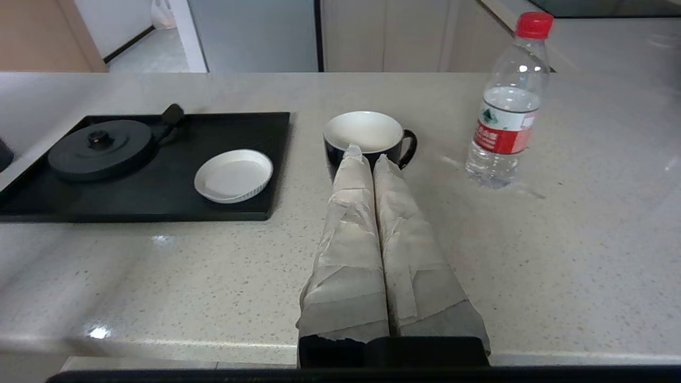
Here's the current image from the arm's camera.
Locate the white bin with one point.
white bin not found

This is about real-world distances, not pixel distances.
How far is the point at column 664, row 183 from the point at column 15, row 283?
about 780 millimetres

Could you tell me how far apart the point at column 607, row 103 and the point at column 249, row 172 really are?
about 623 millimetres

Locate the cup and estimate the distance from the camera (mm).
column 365, row 133, 447 millimetres

